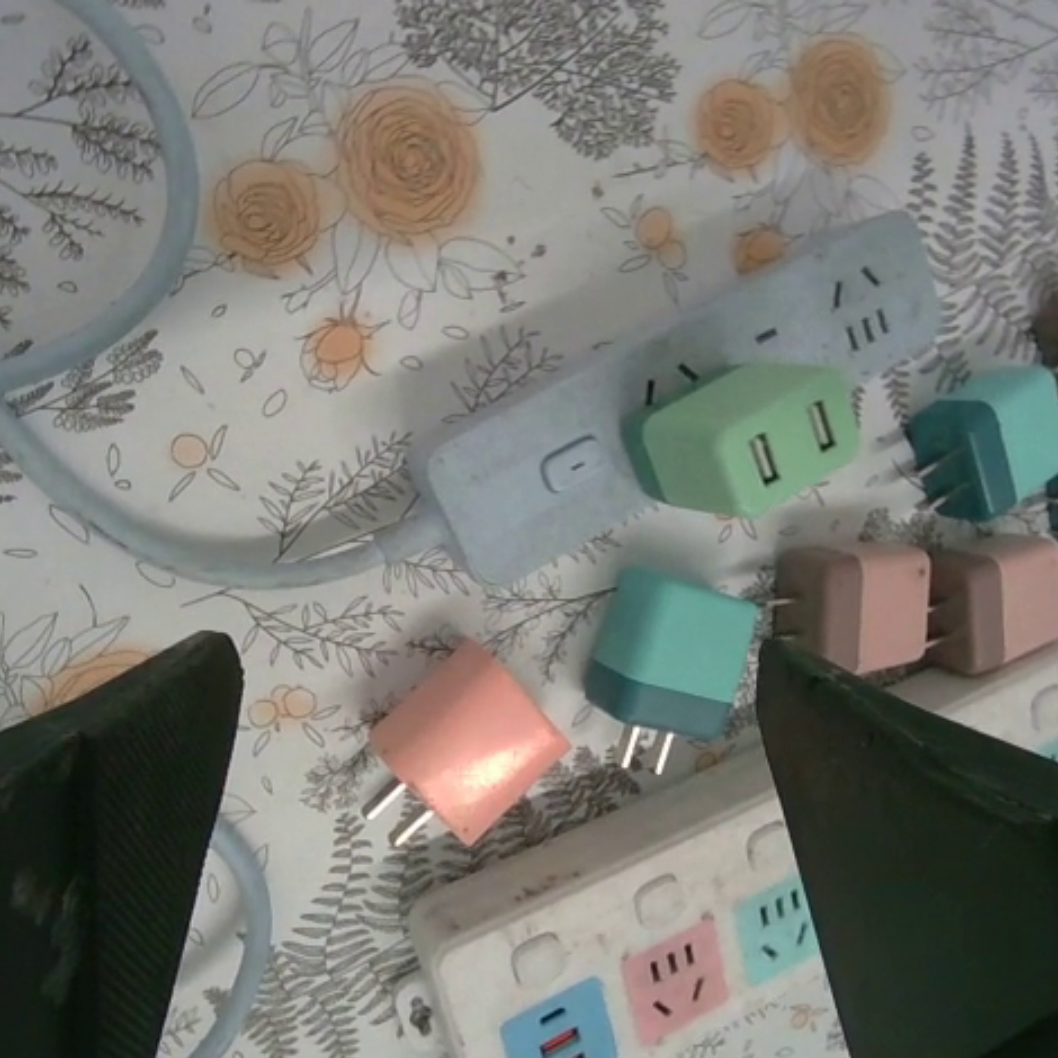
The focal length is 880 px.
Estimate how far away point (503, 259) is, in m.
0.254
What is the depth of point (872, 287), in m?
0.267
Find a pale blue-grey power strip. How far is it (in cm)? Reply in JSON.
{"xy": [532, 478], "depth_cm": 23.8}
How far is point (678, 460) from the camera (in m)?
0.221
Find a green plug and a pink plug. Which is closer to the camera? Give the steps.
Green plug: at (757, 433), depth ~ 20.6 cm
Pink plug: at (467, 741), depth ~ 24.4 cm
Depths: 20.6 < 24.4
Closer to the camera: green plug
